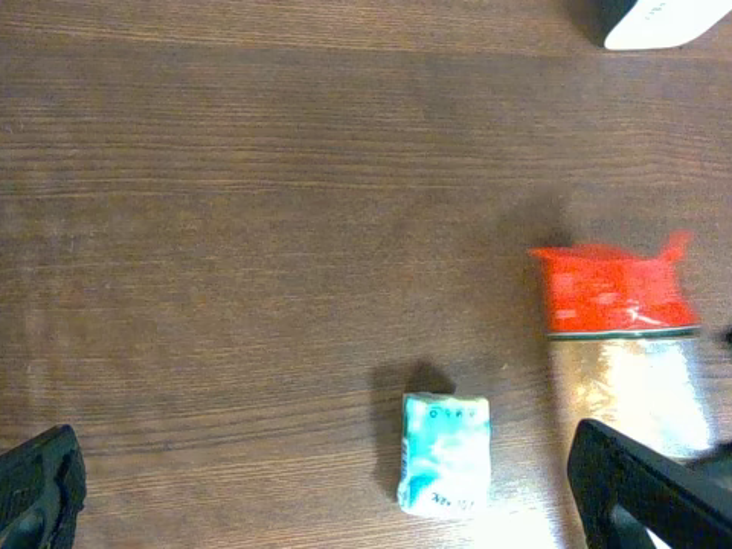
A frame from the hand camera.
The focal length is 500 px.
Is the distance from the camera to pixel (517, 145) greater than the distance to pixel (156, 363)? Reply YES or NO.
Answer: YES
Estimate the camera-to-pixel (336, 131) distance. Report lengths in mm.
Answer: Estimated at 354 mm.
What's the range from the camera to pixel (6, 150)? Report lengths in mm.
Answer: That's 297 mm.
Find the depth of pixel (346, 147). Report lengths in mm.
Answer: Looks like 355 mm.
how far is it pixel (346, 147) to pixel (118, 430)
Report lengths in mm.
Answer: Around 242 mm, point to point.
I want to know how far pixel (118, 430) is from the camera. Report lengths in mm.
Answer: The camera is 296 mm from pixel (118, 430).
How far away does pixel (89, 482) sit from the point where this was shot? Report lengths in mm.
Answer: Pixel (89, 482) sits about 288 mm away.
